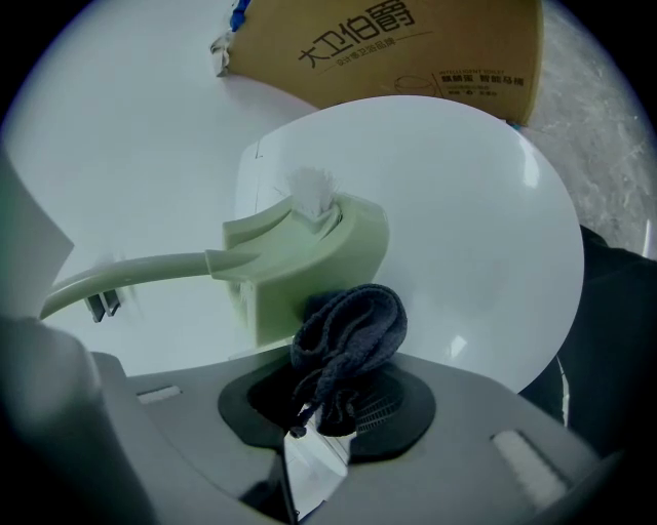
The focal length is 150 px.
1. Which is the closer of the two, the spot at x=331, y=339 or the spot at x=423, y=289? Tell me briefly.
Closer: the spot at x=331, y=339
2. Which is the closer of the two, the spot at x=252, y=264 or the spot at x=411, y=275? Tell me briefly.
Closer: the spot at x=252, y=264
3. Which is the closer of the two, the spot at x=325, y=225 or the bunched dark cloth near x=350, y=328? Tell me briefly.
Closer: the bunched dark cloth near x=350, y=328
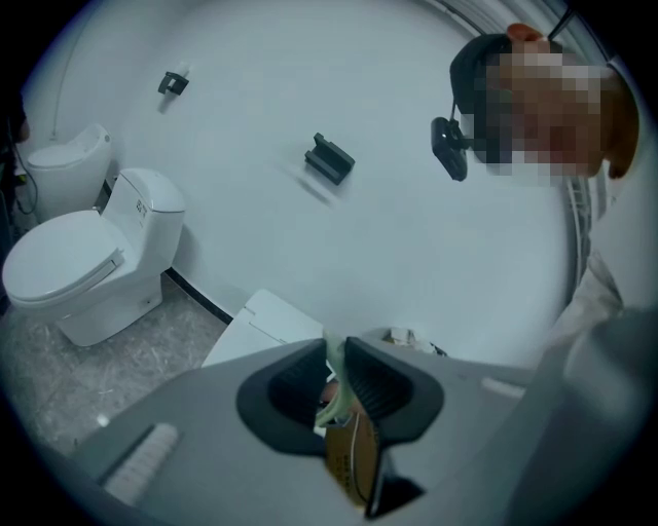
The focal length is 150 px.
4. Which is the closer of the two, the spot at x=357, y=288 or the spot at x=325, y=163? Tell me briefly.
Closer: the spot at x=325, y=163
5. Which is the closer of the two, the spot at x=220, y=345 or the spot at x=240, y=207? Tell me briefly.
Closer: the spot at x=220, y=345
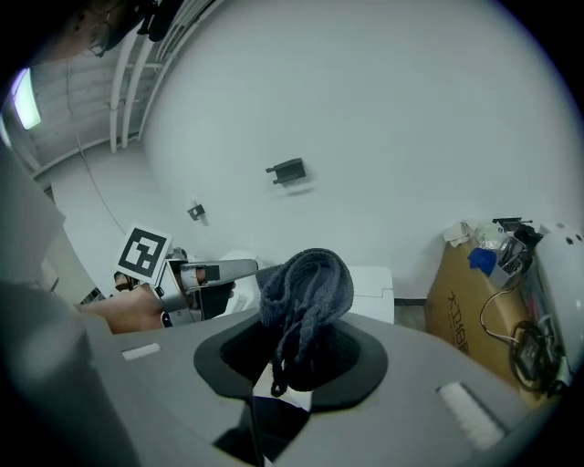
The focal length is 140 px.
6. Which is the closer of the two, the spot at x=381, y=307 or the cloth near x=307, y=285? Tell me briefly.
Closer: the cloth near x=307, y=285
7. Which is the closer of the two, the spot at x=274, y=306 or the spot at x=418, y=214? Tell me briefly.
Closer: the spot at x=274, y=306
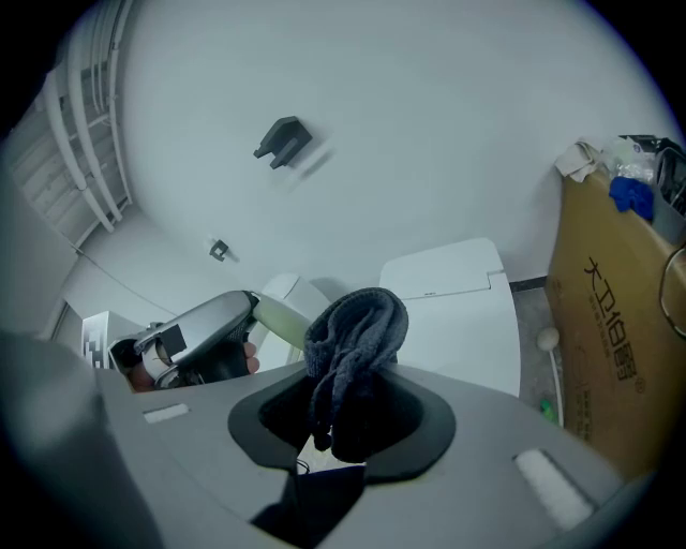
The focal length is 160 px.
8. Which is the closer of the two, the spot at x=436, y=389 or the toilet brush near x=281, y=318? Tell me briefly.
Closer: the spot at x=436, y=389
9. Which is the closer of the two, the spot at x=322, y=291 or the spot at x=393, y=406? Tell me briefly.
Closer: the spot at x=393, y=406
